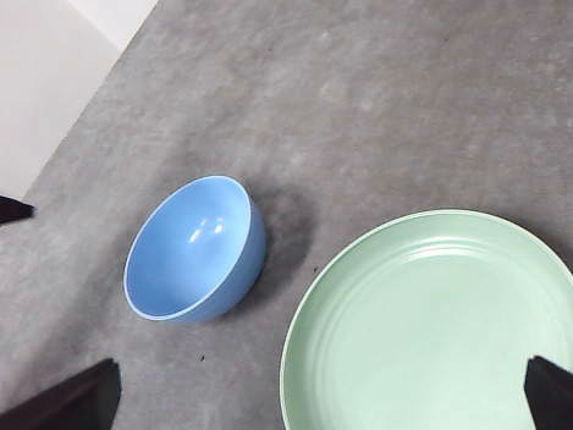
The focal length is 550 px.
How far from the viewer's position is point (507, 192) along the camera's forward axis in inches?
14.99

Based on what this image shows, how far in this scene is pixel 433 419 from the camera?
322 millimetres

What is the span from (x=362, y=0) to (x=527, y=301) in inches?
15.79

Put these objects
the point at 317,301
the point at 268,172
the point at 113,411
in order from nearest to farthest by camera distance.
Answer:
1. the point at 113,411
2. the point at 317,301
3. the point at 268,172

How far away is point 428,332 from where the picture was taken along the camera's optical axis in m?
0.355

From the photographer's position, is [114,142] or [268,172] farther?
[114,142]

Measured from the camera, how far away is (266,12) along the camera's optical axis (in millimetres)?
703

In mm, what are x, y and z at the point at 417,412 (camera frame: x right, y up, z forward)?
(80, -122, 330)

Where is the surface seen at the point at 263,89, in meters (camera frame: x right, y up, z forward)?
(-0.025, 0.138, 0.620)

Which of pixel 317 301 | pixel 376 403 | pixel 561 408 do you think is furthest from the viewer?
pixel 317 301

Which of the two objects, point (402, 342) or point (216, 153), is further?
point (216, 153)

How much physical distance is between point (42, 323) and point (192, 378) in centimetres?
25.4

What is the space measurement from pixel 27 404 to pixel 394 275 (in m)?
0.313

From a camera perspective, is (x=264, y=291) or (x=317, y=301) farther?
(x=264, y=291)

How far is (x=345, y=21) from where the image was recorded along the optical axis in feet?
1.971

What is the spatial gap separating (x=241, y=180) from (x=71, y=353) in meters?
0.244

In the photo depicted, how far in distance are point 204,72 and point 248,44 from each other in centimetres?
6.9

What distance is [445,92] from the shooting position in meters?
0.464

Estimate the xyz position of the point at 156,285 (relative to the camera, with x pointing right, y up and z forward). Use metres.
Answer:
(-0.114, -0.062, 0.492)

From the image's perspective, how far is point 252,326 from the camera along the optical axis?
0.448 metres

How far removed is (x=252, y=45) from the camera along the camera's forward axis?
684mm

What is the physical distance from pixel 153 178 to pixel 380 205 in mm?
314

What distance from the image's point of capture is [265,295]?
45.8cm
